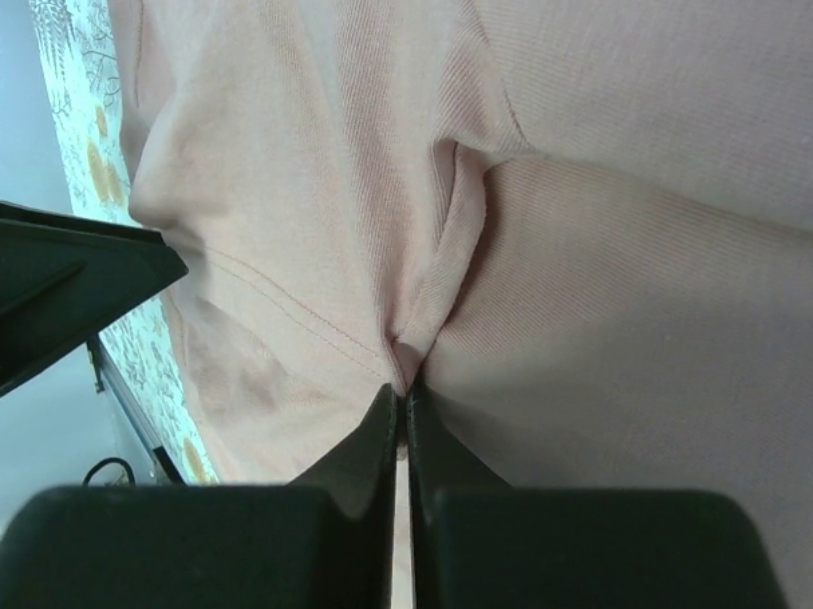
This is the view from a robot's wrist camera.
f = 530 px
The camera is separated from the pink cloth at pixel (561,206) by 9.7 centimetres.
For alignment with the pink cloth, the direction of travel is right.
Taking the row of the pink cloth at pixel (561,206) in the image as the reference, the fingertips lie below it.
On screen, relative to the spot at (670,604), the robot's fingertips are higher.
